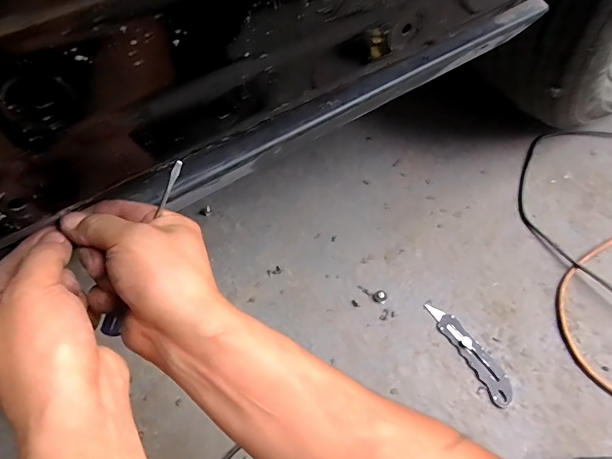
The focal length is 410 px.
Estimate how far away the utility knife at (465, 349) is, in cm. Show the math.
Edge pixels: (428, 304), (506, 407)
Physical size parallel to the image plane ≈ 18.1 cm
Size in pixels = sqrt((506 - 428)^2 + (407 - 304)^2) = 129 px
Distance from the camera = focal length * physical size / size in pixels = 410 * 18.1 / 129 = 57.5 cm
